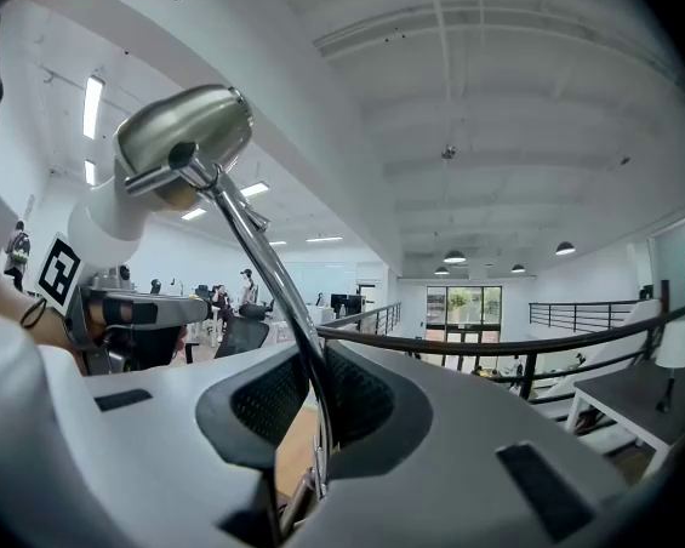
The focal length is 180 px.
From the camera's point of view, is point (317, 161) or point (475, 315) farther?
point (475, 315)

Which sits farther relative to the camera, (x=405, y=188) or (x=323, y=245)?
(x=323, y=245)

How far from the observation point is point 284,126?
0.879 meters

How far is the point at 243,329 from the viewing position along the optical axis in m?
1.579

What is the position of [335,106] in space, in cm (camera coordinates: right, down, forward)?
(-3.4, -172.9, 145.6)

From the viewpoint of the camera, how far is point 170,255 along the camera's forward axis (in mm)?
4325

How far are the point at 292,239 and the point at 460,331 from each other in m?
8.052

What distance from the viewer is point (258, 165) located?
10.501 feet

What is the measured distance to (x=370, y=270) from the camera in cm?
638.7

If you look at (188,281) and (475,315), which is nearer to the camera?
(188,281)

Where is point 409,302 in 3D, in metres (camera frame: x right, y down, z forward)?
(2.780, 1.206, 7.533)

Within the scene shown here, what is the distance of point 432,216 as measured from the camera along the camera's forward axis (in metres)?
5.127

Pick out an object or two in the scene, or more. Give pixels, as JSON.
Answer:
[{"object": "shade", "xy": [178, 132]}, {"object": "stem", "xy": [290, 303]}]

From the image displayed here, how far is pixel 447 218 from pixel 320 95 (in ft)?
17.171

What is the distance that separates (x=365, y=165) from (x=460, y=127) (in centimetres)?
167.5

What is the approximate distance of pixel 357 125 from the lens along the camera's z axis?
2.040 m

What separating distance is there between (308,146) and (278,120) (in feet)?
1.113

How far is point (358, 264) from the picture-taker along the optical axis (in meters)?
6.432
